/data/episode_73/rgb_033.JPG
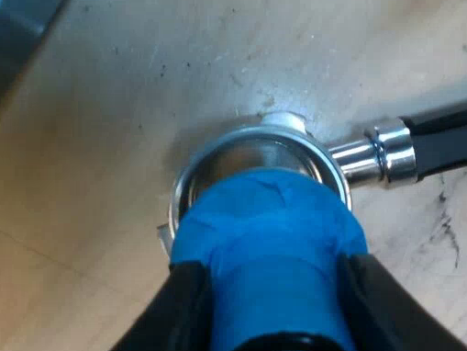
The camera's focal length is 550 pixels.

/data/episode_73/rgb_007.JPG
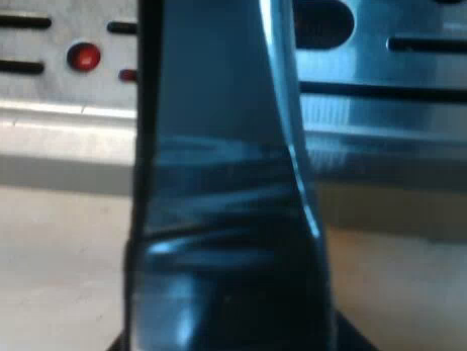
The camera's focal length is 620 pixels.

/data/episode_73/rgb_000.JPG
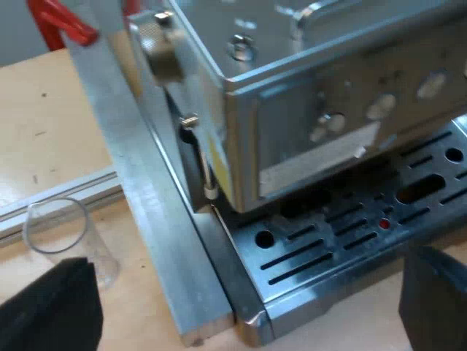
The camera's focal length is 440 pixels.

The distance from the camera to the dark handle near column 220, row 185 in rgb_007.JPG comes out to 0.078 metres.
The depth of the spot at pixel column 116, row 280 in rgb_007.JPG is 0.237 metres.
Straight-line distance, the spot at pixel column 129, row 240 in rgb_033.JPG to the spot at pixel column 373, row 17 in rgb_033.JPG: 0.129 metres.
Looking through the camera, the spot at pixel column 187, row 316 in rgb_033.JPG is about 0.093 metres away.
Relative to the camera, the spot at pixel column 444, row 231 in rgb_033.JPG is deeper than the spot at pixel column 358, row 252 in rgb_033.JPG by 0.089 metres.
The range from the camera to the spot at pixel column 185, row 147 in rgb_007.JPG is 0.078 metres.
